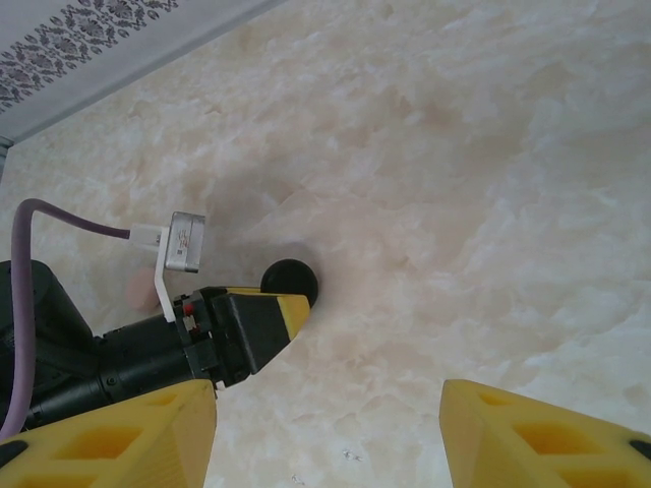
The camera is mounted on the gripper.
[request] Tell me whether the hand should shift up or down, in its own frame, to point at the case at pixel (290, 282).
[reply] down
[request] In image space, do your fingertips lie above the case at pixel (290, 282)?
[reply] no
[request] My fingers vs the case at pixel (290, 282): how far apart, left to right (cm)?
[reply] left: 2.9
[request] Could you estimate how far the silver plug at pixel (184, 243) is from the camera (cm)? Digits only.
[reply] 28.0
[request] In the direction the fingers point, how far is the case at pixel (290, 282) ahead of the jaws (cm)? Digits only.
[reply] 21.4
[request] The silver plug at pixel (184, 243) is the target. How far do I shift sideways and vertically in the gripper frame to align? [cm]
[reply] left: 9.9 / down: 4.6
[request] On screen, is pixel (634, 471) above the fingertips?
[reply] no
